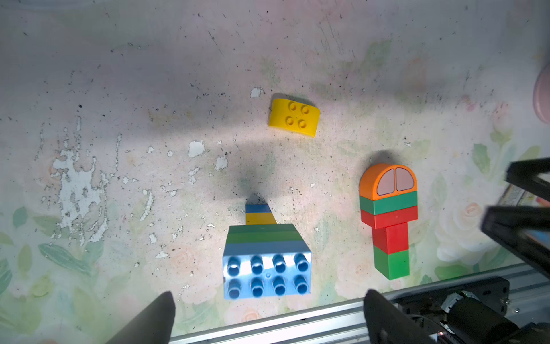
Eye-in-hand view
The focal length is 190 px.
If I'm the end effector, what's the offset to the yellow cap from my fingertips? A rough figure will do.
30 mm to the right, 49 mm up and 182 mm forward in the gripper frame.

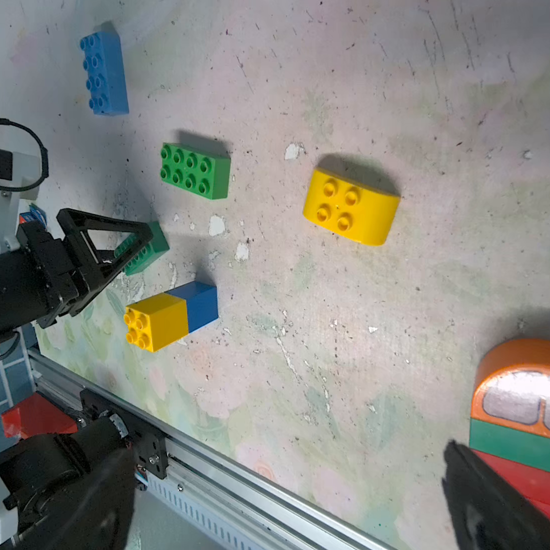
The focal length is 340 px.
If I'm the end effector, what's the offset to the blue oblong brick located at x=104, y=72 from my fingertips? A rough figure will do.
172 mm to the left, 100 mm up and 304 mm forward in the gripper frame.

